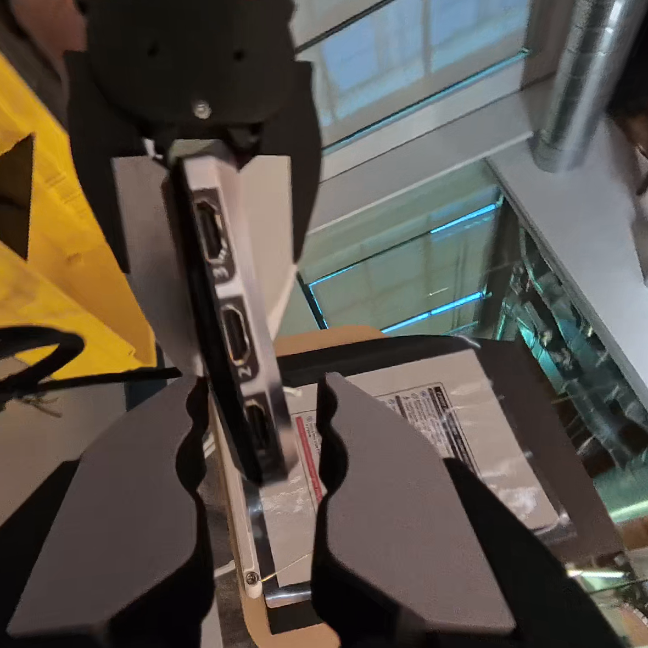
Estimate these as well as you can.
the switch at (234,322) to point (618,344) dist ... 3.14 m
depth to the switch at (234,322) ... 0.13 m
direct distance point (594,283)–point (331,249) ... 1.85 m
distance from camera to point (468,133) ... 3.66 m
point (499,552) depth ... 0.07 m
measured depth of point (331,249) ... 3.90 m
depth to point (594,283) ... 3.01 m
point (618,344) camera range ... 2.78 m
